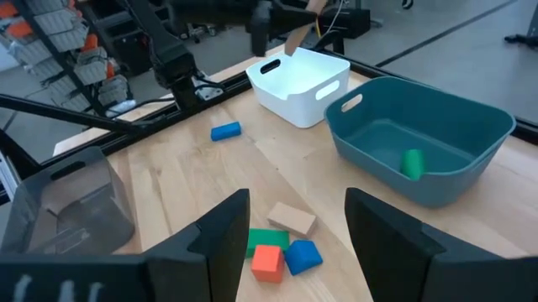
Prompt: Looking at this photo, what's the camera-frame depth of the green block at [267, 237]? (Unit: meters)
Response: It's about 0.342 m away.

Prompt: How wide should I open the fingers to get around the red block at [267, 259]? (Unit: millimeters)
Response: Probably around 35 mm.

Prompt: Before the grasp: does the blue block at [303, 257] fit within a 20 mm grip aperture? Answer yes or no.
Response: no

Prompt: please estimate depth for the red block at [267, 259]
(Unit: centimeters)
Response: Roughly 30.3 cm.

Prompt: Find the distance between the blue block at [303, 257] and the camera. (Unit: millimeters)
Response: About 306 mm.

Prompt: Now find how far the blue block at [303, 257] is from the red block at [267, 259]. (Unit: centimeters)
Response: About 4.1 cm, straight-line.

